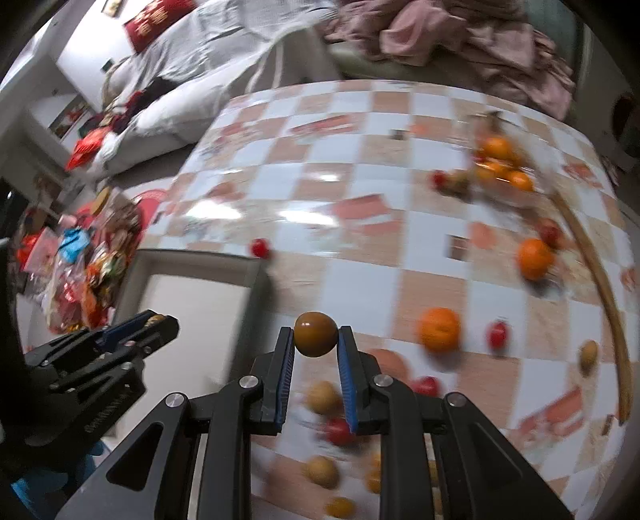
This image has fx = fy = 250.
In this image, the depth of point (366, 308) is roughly 206 mm.
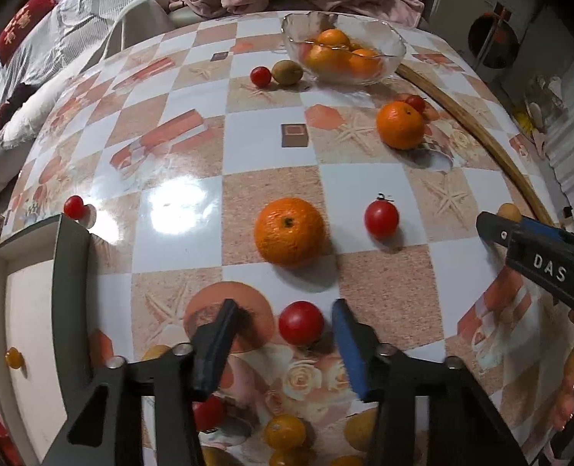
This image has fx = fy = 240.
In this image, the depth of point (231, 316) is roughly 103 mm.
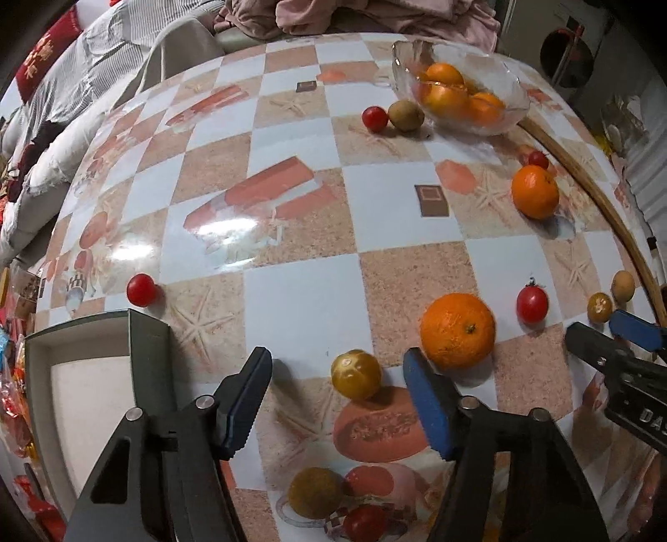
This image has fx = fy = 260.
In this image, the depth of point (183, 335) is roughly 131 mm.
